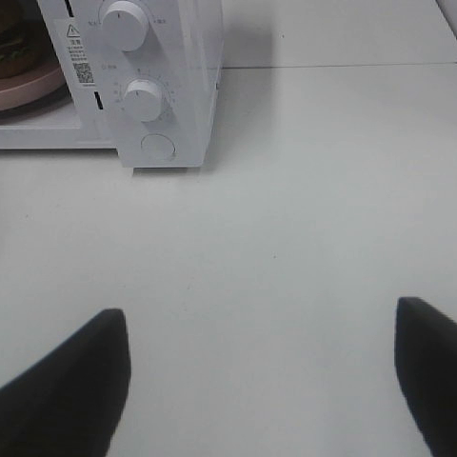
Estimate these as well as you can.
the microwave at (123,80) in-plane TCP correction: 116 mm to the left; 27 mm up.
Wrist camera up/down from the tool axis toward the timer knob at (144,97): Up.
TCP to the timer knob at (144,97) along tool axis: 355 mm.
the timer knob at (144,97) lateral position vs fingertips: 96 mm to the left.
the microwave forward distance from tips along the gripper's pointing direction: 365 mm.
